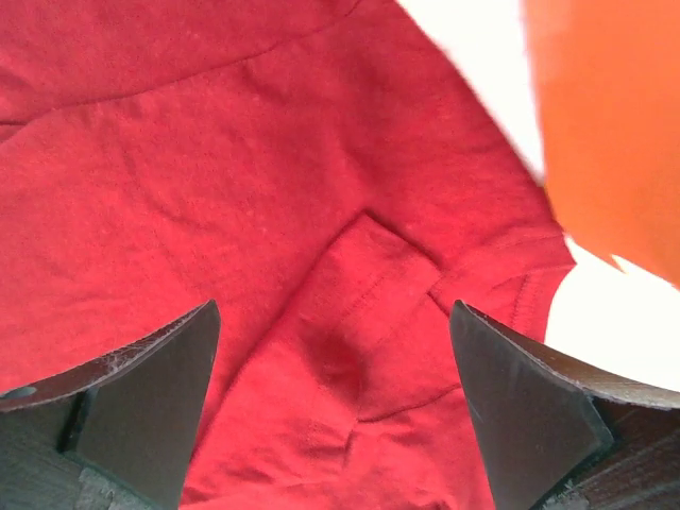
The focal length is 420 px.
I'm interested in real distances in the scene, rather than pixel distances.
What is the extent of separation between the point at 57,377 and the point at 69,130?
0.562 ft

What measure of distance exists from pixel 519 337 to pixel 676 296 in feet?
0.698

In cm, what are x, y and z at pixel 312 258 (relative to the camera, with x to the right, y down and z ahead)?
(-1.4, 0.2, 23.4)

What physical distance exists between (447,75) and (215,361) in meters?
0.207

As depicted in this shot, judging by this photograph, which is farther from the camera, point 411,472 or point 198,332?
point 411,472

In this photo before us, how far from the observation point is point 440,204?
22.7 cm

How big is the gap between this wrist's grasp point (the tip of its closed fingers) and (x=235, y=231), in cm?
10.2

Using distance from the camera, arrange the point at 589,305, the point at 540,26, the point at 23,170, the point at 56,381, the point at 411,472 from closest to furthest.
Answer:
the point at 56,381 → the point at 540,26 → the point at 23,170 → the point at 589,305 → the point at 411,472

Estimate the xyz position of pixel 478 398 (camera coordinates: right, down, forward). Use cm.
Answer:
(4.0, 4.1, 11.9)

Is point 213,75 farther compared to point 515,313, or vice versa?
point 515,313

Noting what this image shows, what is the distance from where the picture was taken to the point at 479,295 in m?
0.243

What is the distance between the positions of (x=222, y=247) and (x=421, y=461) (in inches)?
7.63

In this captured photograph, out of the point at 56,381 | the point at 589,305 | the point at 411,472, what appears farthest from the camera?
the point at 411,472

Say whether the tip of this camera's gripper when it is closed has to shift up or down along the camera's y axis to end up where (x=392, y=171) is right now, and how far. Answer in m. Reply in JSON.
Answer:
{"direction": "up", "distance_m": 0.066}

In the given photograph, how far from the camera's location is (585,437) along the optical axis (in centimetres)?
6.8

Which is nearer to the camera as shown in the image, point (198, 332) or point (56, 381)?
point (56, 381)

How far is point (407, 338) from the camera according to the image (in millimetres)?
251

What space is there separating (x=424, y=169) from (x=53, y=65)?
0.626ft

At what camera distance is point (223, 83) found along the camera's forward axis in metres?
0.204

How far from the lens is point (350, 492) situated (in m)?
0.288

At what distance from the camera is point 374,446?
10.85 inches

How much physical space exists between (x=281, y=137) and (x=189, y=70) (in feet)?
0.178

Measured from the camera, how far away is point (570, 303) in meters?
0.247

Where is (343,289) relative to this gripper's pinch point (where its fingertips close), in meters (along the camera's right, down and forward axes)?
(0.005, -0.001, 0.091)

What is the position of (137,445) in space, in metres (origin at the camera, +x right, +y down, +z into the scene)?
(-0.043, 0.041, 0.089)

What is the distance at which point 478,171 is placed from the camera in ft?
0.726

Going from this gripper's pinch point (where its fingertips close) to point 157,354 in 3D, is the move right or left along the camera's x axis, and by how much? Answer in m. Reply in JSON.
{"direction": "left", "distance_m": 0.041}
